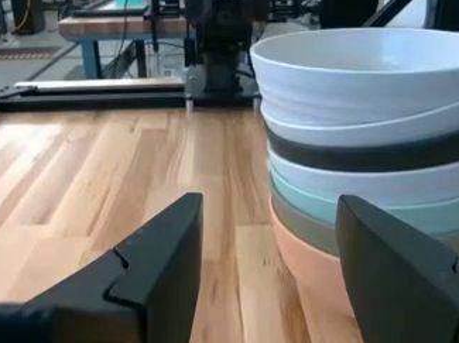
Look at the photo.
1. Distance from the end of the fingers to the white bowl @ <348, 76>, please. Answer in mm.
Around 128 millimetres, I'd say.
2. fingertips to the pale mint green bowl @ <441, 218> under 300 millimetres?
yes
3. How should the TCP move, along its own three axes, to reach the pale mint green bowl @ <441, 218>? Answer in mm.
It's 99 millimetres right, 68 millimetres down and 118 millimetres forward in the gripper's frame.
